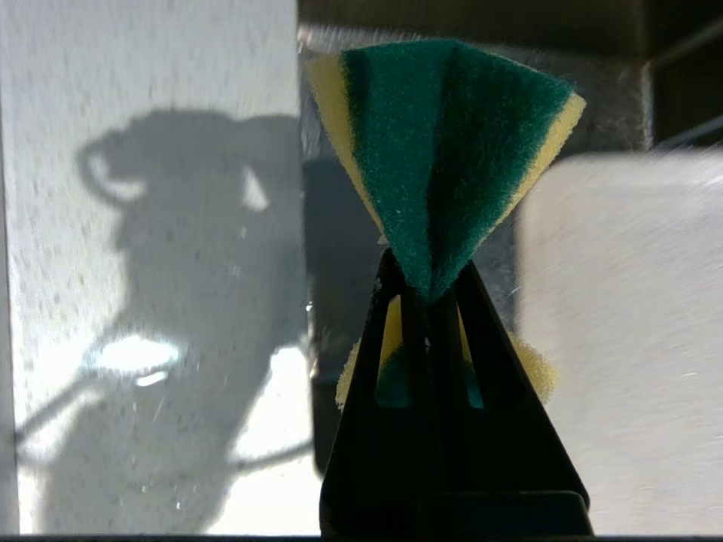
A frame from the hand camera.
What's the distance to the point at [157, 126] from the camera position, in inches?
11.4 inches
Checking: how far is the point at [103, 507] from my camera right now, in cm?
27.2 centimetres
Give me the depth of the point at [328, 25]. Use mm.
517 millimetres
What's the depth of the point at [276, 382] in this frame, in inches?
11.7 inches
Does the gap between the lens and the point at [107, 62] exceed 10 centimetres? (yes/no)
yes
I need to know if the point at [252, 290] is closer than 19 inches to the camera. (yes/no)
yes
